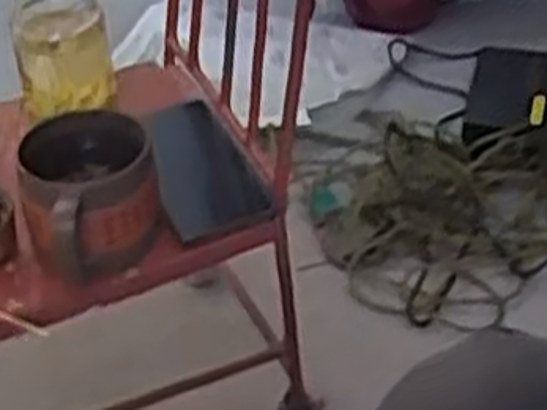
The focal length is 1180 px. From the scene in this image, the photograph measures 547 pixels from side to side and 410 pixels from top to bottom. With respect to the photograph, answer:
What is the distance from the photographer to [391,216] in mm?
1200

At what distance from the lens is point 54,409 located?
106.2cm

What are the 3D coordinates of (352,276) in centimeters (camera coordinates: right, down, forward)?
(7.5, 6.9, 114.7)

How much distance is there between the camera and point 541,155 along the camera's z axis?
1.24 meters

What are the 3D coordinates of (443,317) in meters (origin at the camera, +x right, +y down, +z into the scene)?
(0.157, 0.104, 1.109)

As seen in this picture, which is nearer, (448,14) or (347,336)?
(347,336)

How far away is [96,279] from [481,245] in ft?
1.65

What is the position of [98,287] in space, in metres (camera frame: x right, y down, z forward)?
(-0.118, 0.056, 0.789)

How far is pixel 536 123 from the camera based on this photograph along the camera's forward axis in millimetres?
1273

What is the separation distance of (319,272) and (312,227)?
6.9 cm

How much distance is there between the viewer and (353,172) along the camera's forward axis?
1.27 meters

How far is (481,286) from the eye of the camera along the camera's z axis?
1.14 meters

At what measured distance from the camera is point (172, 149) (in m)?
0.89

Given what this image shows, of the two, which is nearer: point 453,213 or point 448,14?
point 453,213

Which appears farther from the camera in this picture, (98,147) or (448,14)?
(448,14)

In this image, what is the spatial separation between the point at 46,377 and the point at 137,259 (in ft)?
0.92

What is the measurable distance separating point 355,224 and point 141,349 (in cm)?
27.0

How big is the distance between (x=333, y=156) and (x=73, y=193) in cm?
55.8

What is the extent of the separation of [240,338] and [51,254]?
0.37 meters

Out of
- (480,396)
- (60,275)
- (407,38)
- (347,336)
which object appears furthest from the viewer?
(407,38)

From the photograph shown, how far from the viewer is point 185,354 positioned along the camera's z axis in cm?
108.7

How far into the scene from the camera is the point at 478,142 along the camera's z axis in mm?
1240

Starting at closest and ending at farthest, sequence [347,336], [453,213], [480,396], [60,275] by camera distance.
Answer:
[480,396] → [60,275] → [347,336] → [453,213]
